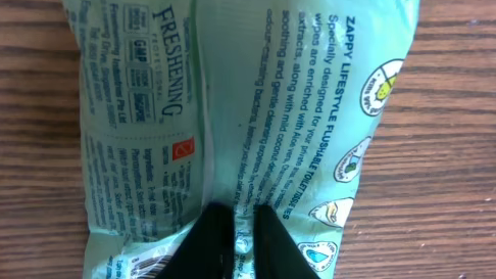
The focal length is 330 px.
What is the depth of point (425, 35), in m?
0.093
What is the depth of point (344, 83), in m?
0.077
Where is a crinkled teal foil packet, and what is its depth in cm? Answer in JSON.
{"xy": [243, 21], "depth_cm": 7.2}
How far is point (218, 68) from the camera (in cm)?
7.7
